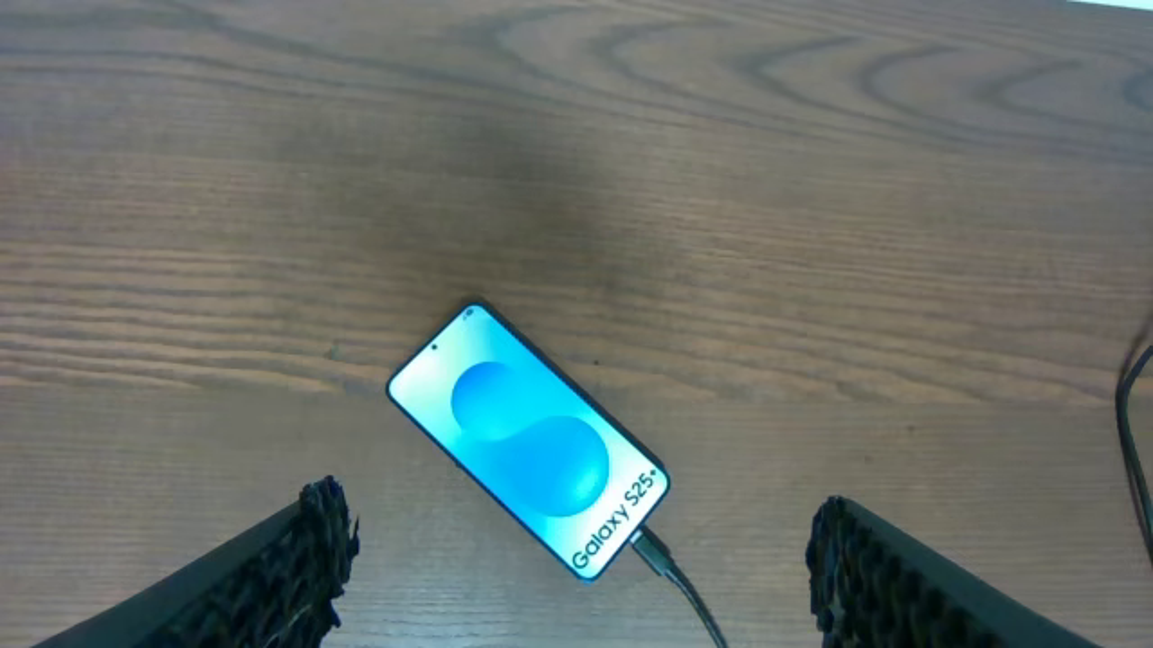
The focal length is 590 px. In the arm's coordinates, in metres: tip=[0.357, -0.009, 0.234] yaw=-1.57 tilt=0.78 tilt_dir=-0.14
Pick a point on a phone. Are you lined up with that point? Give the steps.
Phone: at (559, 461)
Spot straight below the gripper: (515, 520)
Offset right in the picture: about 0.022 m
Offset up in the picture: about 0.032 m
Picture right, in the arm's axes = (cos(yaw), sin(yaw)) = (cos(-1.57), sin(-1.57)) = (0.001, -1.000)
Picture up, in the arm's axes = (-sin(yaw), cos(yaw)) = (1.000, 0.001)
Move = offset right * picture right + offset up * picture up = 0.022 * (0.001, -1.000) + 0.032 * (1.000, 0.001) = (0.032, -0.022) m
Goal = tip + move = (0.357, -0.009) + (0.032, -0.022) = (0.389, -0.031) m
Distance to move = sqrt(0.032^2 + (-0.022)^2) = 0.039 m
Lined up (within 0.02 m)? 0.039 >= 0.02, so no
